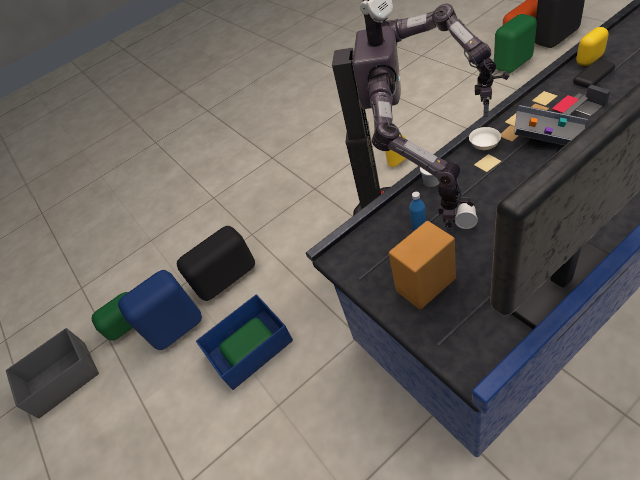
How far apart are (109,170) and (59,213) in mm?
594

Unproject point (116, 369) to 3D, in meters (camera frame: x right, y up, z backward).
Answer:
(-1.287, -0.819, -3.026)

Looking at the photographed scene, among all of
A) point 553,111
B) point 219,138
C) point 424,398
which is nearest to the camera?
point 424,398

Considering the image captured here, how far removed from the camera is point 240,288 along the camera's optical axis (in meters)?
3.221

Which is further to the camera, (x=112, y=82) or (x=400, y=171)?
(x=112, y=82)

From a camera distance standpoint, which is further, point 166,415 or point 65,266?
point 65,266

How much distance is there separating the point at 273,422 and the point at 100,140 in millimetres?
3667

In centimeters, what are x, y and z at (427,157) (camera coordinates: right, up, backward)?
(40.9, 31.4, -182.0)

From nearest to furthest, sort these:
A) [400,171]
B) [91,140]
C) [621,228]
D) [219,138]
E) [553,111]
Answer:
[621,228] → [553,111] → [400,171] → [219,138] → [91,140]

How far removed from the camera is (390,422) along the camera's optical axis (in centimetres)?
243.0

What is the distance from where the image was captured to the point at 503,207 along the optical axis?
1.181 meters

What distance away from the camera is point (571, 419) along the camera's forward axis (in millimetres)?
2250

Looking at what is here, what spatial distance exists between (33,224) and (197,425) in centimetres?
269.5

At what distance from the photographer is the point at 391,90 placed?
79.22 inches

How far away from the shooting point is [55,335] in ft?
10.034

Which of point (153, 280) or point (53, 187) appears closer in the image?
point (153, 280)

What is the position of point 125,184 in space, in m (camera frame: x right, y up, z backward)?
(-1.748, 0.499, -4.303)

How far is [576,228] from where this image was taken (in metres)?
1.450

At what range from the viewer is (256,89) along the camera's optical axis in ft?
15.906

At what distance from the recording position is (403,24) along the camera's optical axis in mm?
2250

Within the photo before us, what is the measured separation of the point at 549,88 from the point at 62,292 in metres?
3.535

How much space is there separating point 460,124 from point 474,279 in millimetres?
2211

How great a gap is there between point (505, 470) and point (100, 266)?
10.045 feet
